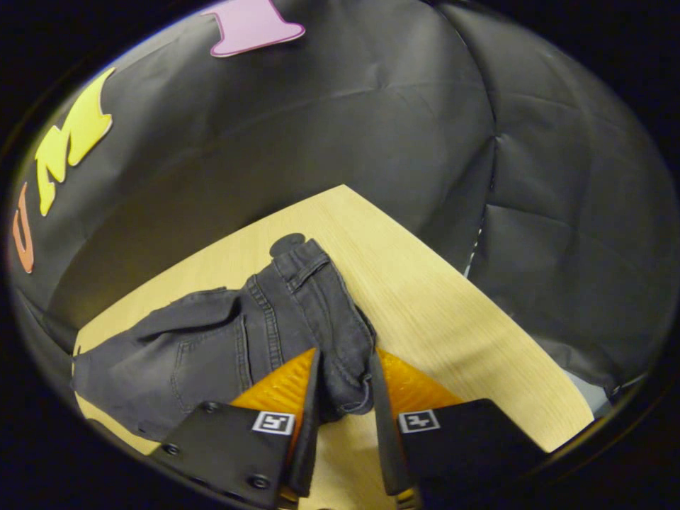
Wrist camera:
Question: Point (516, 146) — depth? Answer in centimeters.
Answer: approx. 34.4 centimeters

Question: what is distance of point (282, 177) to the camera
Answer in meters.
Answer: approx. 0.386 meters

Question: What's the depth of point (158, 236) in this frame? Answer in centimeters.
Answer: approx. 34.4 centimeters

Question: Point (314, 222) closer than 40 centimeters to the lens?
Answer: yes

